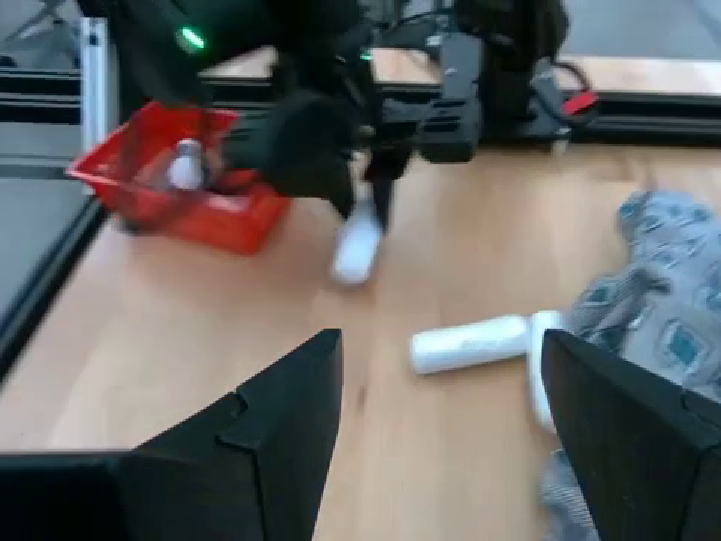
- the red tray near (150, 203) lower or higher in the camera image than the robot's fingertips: higher
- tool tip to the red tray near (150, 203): 32.9 cm
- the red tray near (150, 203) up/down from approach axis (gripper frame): 2.7 cm down
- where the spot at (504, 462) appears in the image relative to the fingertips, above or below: below
